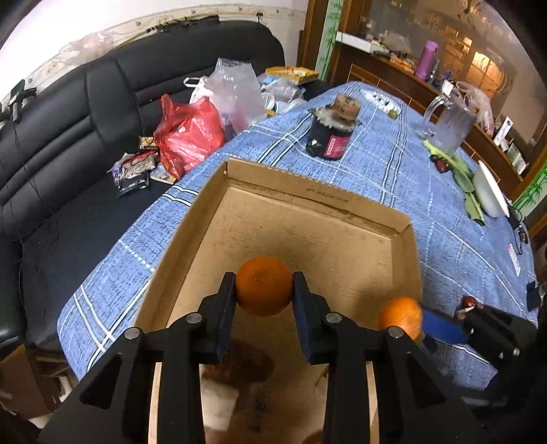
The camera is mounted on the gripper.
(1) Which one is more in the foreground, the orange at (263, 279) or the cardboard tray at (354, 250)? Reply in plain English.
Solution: That would be the orange.
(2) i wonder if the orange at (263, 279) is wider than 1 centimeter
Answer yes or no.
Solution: Yes.
